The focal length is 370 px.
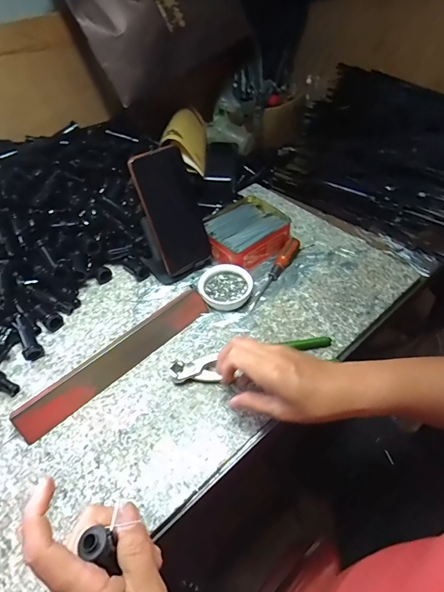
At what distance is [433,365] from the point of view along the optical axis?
0.374m

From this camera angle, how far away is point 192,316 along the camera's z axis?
51.7cm

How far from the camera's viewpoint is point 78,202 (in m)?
0.594

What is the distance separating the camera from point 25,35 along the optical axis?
570 mm

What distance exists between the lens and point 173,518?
1.184ft

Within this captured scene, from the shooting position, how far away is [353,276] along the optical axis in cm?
55.7

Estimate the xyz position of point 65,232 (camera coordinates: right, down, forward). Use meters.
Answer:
(-0.234, -0.095, 0.559)

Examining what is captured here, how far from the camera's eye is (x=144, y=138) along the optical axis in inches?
28.26

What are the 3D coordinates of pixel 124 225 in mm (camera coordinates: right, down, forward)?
(-159, -116, 607)

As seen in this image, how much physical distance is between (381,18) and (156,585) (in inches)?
40.75

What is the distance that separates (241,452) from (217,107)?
28.30 inches

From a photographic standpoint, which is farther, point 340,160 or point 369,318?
point 340,160

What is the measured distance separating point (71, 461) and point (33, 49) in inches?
24.09

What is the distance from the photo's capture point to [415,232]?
63.1 centimetres

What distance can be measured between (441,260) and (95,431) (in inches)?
21.85

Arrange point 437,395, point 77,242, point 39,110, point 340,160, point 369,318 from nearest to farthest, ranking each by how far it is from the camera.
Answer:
point 437,395
point 369,318
point 77,242
point 39,110
point 340,160

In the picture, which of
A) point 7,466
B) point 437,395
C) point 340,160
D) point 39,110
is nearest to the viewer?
point 437,395

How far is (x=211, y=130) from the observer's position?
83.6 centimetres

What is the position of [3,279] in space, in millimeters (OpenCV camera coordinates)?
(-306, -24, 526)

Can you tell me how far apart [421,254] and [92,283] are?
0.534m

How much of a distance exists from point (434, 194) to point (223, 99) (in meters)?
0.465

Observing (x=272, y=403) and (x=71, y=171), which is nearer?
(x=272, y=403)

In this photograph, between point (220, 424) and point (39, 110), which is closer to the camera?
point (220, 424)
